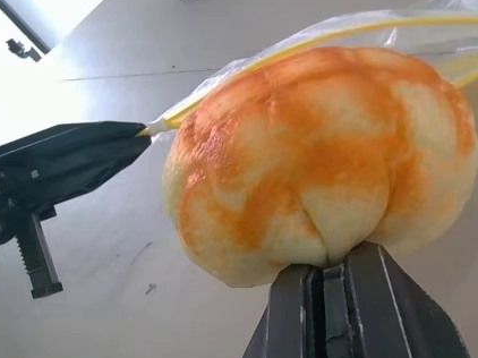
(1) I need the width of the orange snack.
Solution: About 4.2 cm.
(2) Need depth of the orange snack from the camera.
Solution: Estimated at 7.9 cm.
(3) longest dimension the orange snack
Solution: 6.7 cm.
